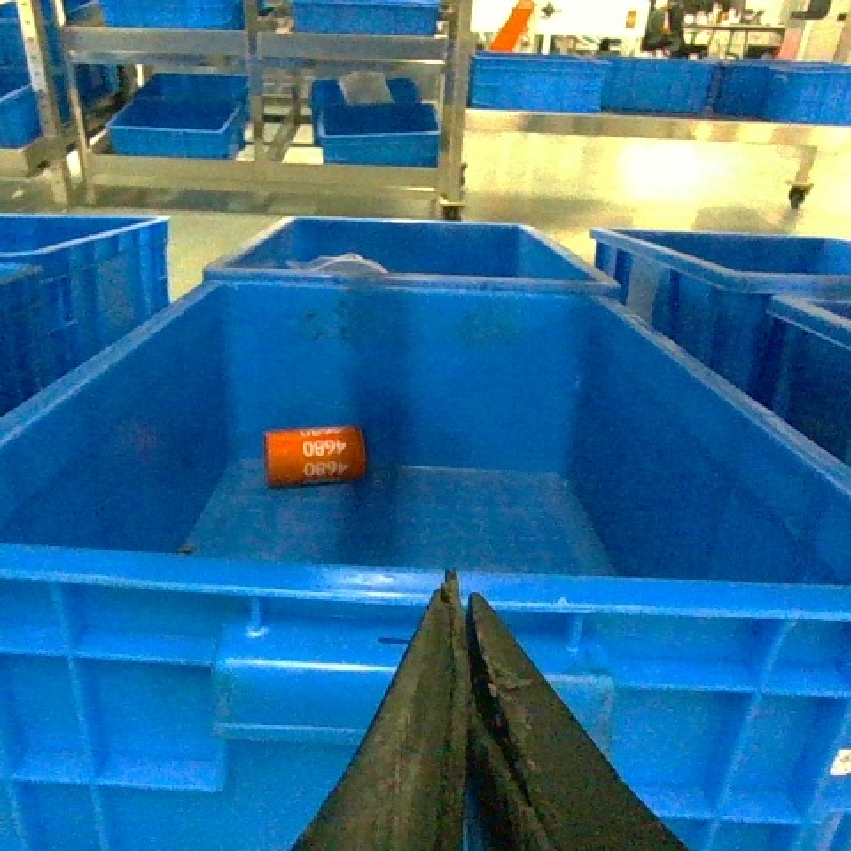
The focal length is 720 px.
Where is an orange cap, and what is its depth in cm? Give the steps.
Position in the image: (302, 456)
Edge pixels: (264, 460), (363, 452)
Span in pixels = √((363 - 264)² + (460 - 452)²) = 99 px
Actual span ≈ 8.1 cm
Distance from the camera = focal length × actual span / span in pixels = 720 × 8.1 / 99 = 58.9 cm
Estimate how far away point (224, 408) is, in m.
0.591
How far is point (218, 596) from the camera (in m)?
0.187
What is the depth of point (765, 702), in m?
0.200
